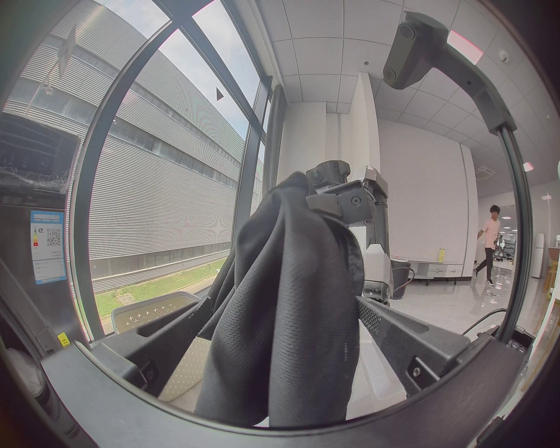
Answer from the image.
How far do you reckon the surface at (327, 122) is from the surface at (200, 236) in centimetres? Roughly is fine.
Roughly 279cm.

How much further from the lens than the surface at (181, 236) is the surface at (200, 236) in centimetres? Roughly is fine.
Roughly 19cm.

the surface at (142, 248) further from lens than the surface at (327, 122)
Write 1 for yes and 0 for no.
0

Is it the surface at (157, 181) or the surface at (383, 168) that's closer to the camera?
The surface at (157, 181).

